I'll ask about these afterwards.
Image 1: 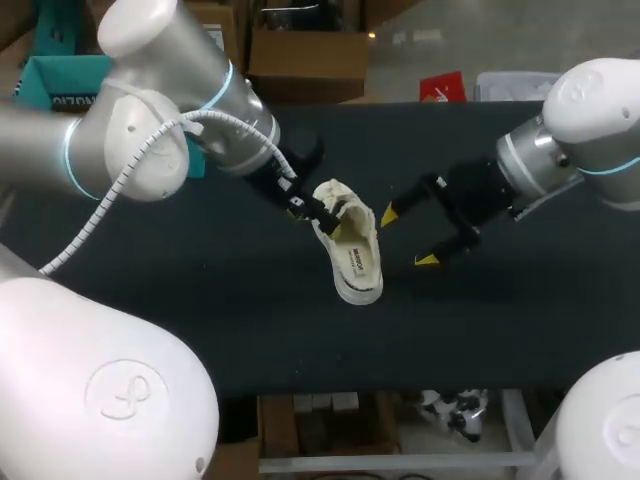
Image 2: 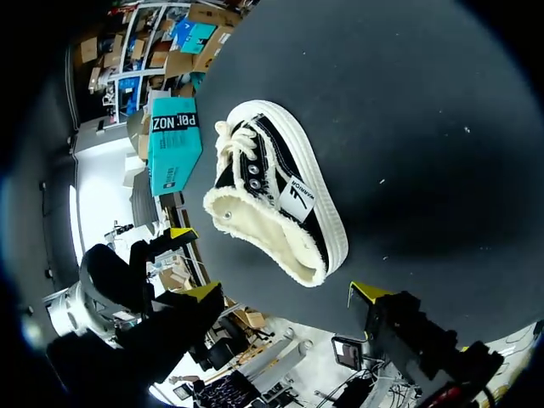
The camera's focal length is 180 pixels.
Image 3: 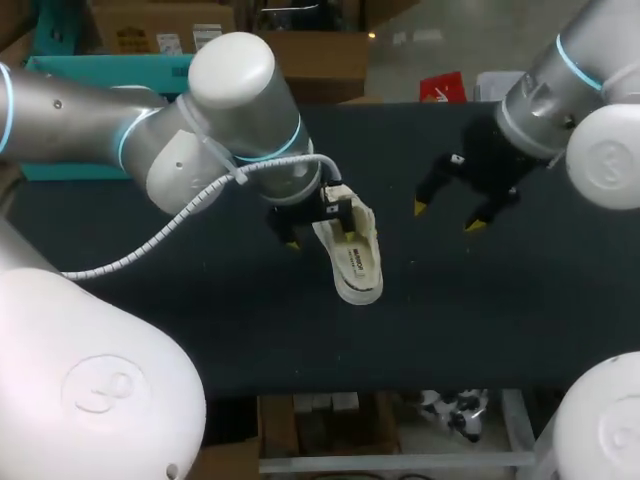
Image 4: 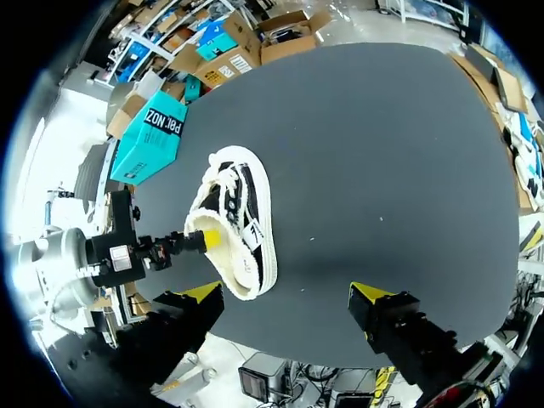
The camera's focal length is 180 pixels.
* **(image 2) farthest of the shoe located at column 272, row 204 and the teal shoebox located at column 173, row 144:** teal shoebox
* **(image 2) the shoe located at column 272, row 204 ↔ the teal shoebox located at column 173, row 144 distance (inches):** 15.9
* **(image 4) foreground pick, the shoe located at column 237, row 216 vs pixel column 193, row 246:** pixel column 193, row 246
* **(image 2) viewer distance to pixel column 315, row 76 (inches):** 6.5
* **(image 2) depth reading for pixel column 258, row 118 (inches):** 7.4
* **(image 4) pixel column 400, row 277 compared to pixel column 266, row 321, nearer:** pixel column 400, row 277
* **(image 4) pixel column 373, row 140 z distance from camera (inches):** 9.4
